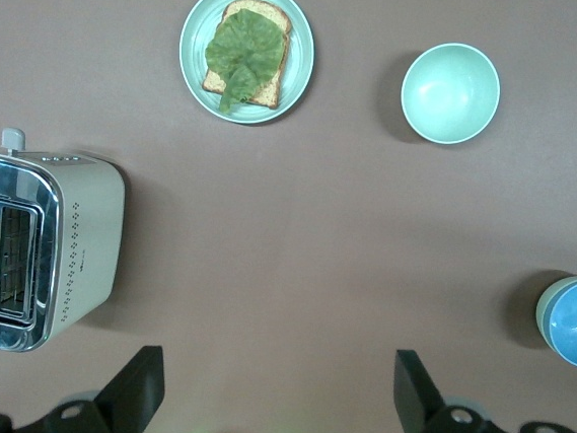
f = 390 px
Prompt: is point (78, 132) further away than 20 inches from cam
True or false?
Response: true

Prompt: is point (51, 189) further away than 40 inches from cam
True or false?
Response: false

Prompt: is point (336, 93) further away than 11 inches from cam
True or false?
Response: true

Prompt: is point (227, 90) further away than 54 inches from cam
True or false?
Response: false

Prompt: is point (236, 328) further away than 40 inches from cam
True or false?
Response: false

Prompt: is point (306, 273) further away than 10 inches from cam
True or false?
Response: true

